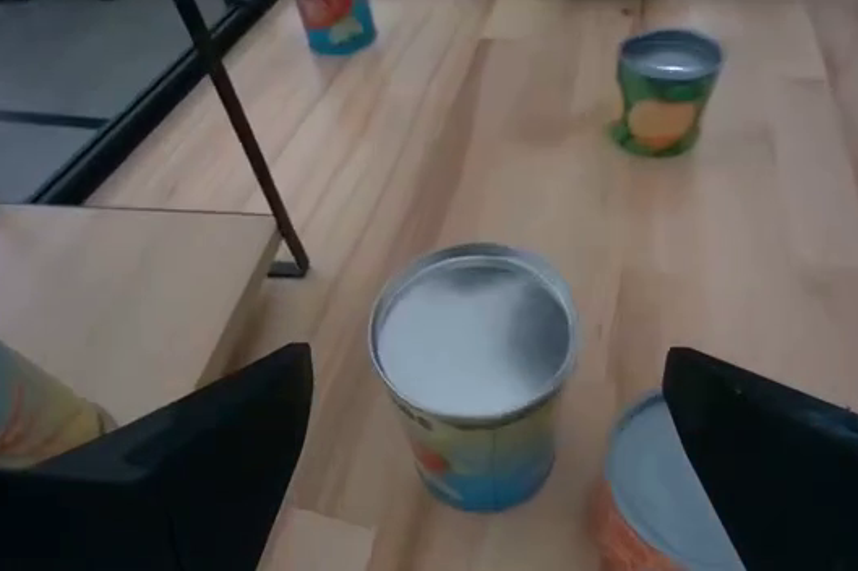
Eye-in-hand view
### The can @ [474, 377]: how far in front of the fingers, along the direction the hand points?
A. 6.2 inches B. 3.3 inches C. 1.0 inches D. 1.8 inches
D

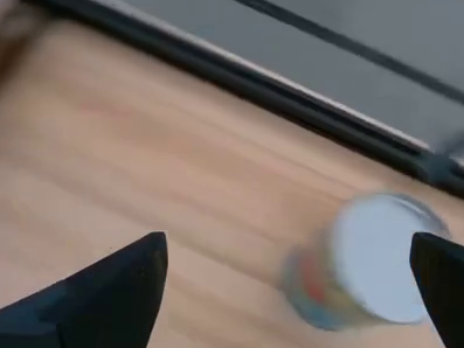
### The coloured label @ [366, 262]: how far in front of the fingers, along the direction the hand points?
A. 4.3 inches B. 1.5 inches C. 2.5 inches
C

